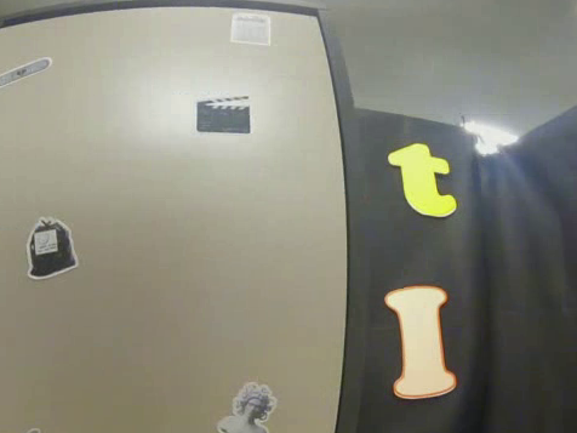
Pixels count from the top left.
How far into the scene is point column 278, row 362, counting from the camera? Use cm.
Roughly 25.9 cm
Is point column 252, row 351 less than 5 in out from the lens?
No
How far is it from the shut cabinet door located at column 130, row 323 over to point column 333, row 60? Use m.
Roughly 0.328 m
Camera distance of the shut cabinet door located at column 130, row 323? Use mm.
Roughly 248 mm
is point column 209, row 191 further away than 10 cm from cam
Yes
